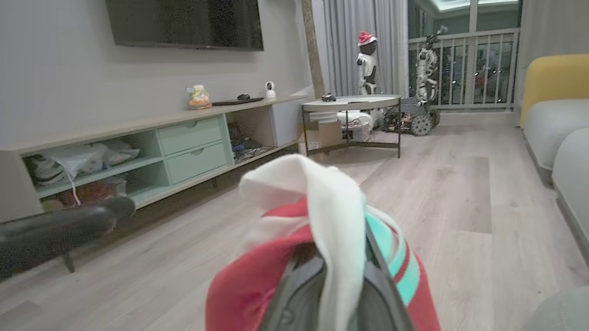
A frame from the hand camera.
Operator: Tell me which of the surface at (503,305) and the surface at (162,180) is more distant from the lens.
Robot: the surface at (162,180)
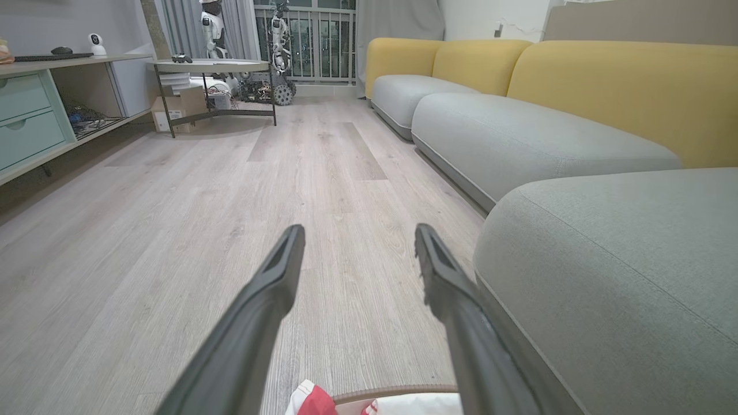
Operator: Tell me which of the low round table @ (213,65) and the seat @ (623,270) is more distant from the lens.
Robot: the low round table
